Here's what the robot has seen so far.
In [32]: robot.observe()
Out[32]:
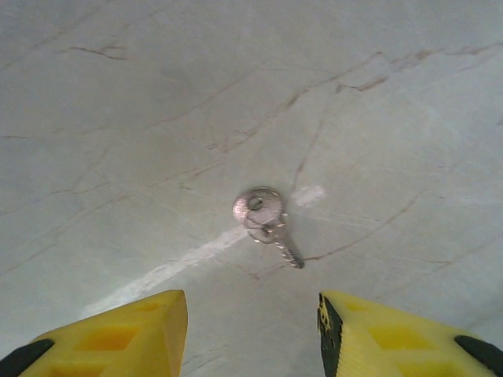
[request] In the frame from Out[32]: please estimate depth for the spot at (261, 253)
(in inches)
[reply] 5.2
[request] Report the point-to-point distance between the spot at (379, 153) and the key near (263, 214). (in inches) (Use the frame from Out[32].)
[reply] 2.1
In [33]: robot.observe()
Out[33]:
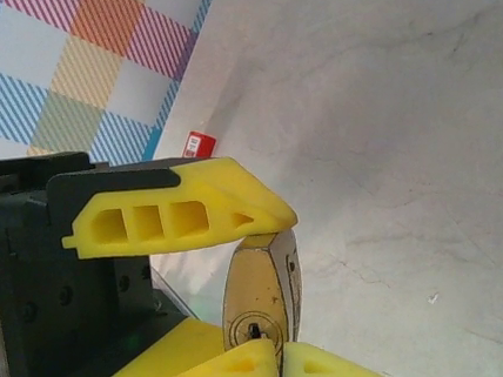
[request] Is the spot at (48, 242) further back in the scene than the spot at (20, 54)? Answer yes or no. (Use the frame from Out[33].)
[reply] no
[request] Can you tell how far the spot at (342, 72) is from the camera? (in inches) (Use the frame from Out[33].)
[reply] 18.4
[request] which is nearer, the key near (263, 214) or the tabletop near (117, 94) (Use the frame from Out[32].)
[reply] tabletop
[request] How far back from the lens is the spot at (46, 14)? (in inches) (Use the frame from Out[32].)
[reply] 3.7
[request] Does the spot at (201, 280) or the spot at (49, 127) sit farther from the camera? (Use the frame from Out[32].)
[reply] spot at (201, 280)
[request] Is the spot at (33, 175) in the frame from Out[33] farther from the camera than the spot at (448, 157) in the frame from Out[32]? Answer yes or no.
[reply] yes
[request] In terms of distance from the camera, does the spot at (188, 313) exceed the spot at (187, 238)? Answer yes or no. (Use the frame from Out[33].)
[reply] yes
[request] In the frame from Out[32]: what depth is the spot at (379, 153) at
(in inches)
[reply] 5.0
